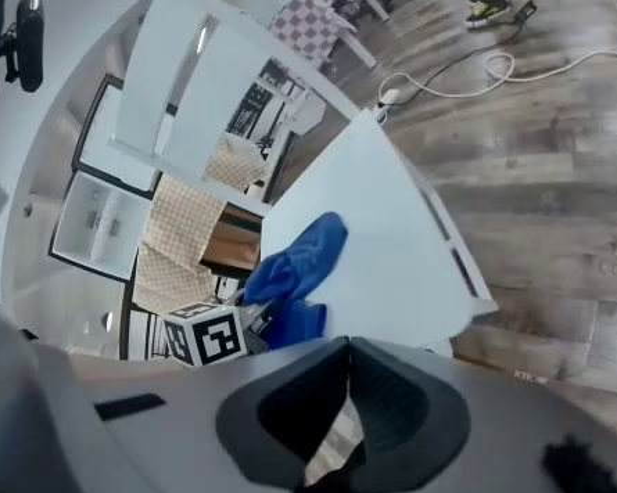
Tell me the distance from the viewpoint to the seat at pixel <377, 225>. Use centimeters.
25.3 cm

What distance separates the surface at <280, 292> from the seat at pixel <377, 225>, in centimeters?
18.4 cm

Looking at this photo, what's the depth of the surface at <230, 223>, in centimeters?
144.3 cm

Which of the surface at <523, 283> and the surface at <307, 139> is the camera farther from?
The surface at <307, 139>

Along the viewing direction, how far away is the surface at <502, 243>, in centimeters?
40.9 cm

